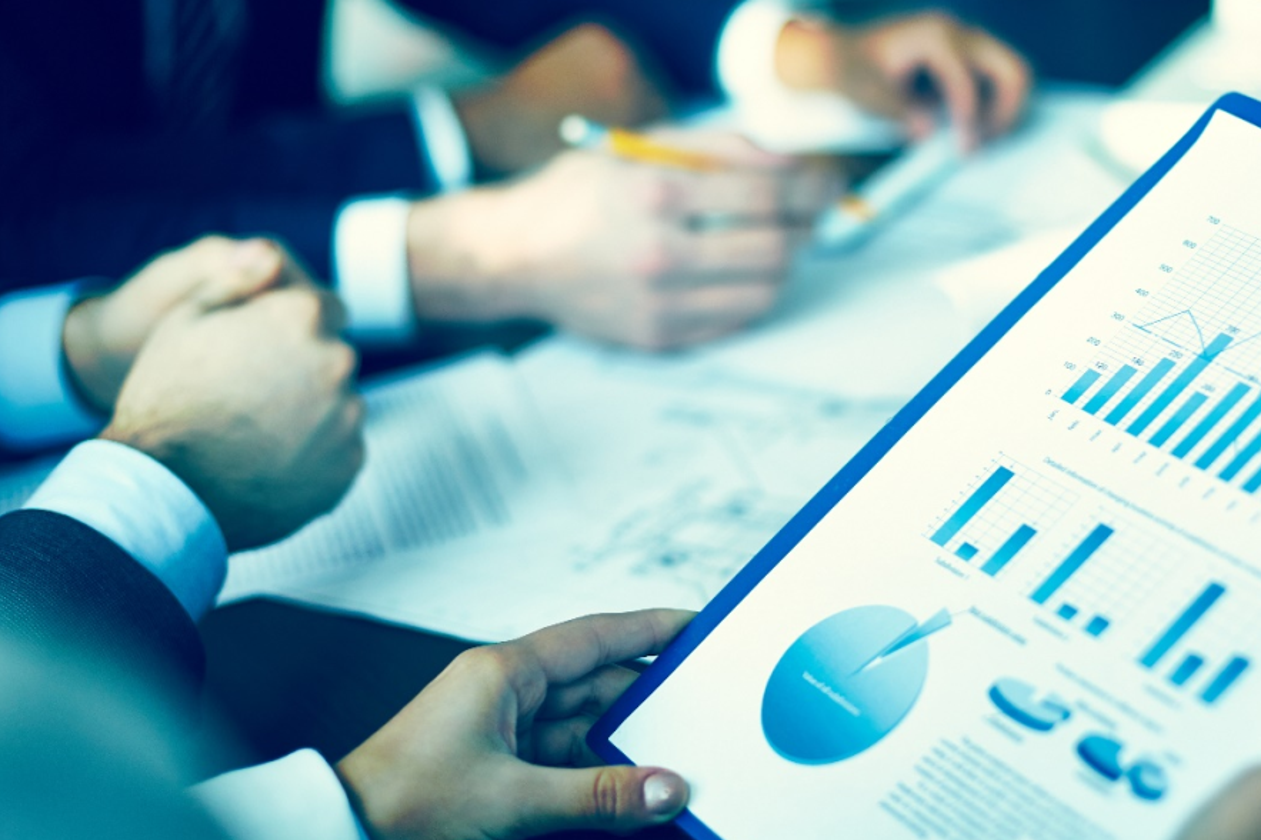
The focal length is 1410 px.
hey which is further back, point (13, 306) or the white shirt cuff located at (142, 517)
Point (13, 306)

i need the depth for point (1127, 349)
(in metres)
0.466 metres

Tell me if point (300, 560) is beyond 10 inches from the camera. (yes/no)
Yes

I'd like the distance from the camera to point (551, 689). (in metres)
0.479 metres

